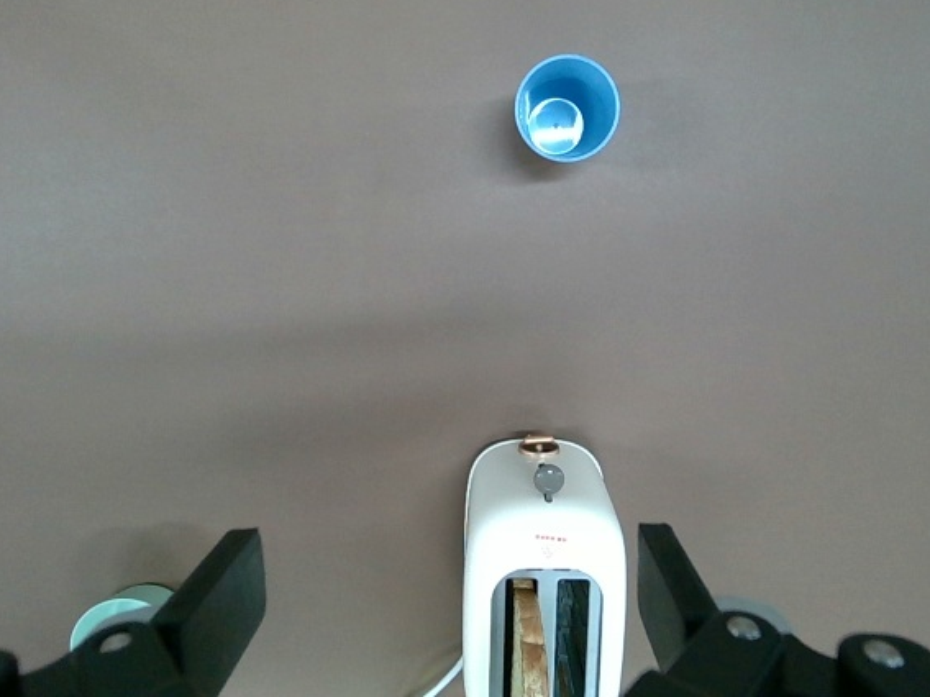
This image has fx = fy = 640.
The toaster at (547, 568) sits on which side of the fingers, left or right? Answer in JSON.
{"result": "right"}
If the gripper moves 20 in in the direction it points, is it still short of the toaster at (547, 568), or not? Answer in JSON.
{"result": false}
